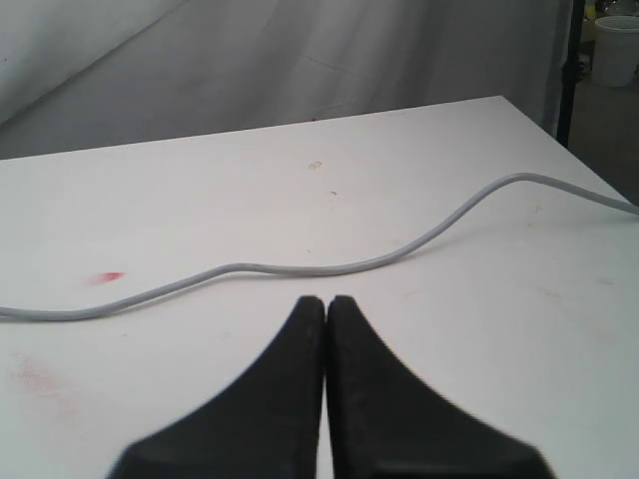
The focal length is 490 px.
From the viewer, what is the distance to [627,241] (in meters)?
0.41

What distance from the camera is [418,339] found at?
1.133 feet

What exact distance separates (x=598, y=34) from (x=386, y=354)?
10.121ft

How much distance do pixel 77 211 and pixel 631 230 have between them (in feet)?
1.77

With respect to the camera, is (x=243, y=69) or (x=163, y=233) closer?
(x=163, y=233)

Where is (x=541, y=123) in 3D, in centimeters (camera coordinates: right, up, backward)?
(48.0, 21.0, -106.7)

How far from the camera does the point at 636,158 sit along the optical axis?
204.8cm

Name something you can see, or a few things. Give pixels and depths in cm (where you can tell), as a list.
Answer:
- cord (299, 269)
- white bucket (616, 51): 255.1 cm

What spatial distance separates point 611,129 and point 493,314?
232.8 centimetres

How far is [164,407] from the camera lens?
0.32 m

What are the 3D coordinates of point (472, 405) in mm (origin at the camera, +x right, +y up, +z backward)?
(93, -112, -299)

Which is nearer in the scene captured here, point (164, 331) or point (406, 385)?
point (406, 385)

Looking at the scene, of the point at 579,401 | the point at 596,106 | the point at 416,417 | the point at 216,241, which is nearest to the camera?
the point at 416,417

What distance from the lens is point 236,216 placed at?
0.50 metres

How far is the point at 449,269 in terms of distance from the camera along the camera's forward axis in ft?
1.32

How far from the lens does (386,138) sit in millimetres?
615

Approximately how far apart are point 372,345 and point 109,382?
0.30m

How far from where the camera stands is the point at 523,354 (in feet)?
1.07
